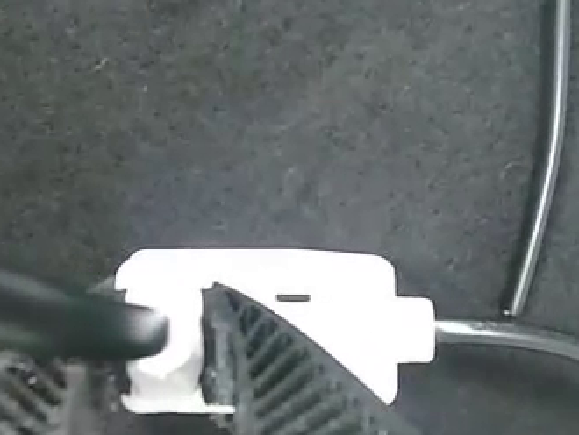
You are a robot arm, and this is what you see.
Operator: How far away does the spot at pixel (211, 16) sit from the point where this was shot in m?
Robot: about 0.164 m
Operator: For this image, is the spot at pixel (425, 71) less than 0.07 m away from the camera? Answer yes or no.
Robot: no
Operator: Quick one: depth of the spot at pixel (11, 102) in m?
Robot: about 0.163 m
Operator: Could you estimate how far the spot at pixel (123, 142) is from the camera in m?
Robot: about 0.163 m
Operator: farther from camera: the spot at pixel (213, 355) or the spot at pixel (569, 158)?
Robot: the spot at pixel (569, 158)
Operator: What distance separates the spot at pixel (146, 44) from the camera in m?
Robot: about 0.164 m
